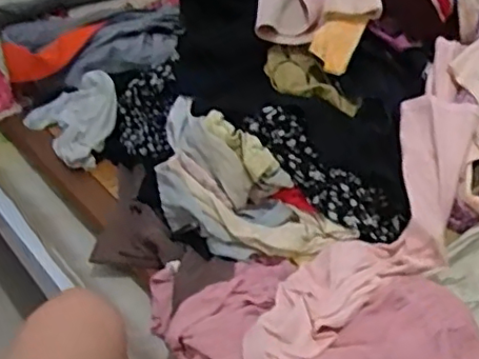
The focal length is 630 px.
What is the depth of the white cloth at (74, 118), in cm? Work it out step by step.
Opposite edges: (114, 85), (52, 149)
Physical size ≈ 14.6 cm
Size in the image = √((114 - 52)² + (149 - 85)²) = 89 px
Depth = focal length · physical size / size in the image = 630 · 14.6 / 89 = 103.3 cm
